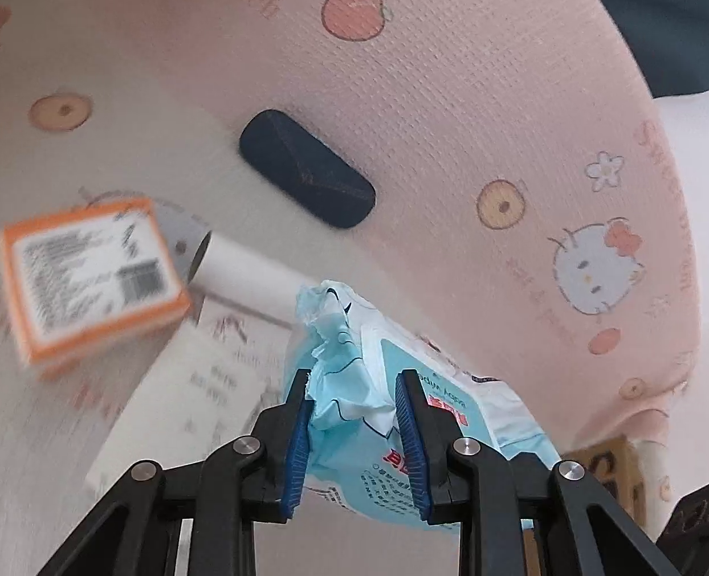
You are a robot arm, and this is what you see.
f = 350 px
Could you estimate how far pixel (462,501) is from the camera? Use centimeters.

6.5

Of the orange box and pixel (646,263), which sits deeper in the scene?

pixel (646,263)

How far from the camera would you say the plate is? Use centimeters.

Not visible

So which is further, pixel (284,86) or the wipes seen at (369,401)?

pixel (284,86)

